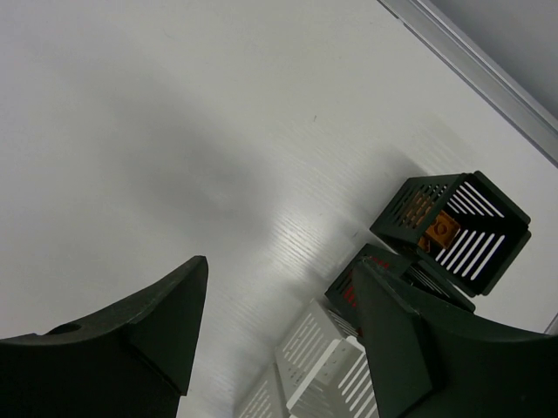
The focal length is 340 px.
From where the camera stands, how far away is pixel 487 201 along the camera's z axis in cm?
30.1

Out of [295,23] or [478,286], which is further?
[295,23]

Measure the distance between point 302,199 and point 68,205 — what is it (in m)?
0.24

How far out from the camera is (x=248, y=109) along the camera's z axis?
35.6cm

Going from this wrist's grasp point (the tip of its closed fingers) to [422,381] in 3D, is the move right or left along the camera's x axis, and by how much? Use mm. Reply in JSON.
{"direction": "right", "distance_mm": 34}

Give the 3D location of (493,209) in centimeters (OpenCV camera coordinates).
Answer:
(18.8, -0.4, 30.8)

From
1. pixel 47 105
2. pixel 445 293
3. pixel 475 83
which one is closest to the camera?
pixel 445 293

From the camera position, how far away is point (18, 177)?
0.33 metres

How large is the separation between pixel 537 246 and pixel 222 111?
1.319ft

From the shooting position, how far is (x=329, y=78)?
36.5cm

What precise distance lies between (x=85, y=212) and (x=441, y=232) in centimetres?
37.1

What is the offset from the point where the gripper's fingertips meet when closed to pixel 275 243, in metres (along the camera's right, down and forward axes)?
(-0.008, 0.011, 0.219)

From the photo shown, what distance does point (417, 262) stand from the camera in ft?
0.92

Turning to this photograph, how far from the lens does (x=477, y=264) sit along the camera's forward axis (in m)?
0.31

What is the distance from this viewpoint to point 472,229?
1.152ft

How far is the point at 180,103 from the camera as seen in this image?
346 mm

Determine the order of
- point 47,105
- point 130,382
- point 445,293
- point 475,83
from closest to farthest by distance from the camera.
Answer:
point 130,382, point 445,293, point 47,105, point 475,83

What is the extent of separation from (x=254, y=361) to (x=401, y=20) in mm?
408

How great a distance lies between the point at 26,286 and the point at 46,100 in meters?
0.18

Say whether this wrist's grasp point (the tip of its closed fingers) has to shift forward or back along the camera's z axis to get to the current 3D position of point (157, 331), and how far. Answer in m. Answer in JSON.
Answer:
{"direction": "back", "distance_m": 0.058}

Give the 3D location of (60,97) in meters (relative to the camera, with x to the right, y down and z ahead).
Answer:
(-0.219, -0.113, 0.331)

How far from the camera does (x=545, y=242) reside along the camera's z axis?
0.41 metres

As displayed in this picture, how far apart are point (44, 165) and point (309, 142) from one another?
266 millimetres

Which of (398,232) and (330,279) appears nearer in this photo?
(398,232)

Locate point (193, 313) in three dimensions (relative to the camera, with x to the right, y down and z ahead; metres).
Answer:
(-0.034, 0.037, 0.127)

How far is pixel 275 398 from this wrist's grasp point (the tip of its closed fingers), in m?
0.22

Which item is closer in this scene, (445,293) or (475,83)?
(445,293)
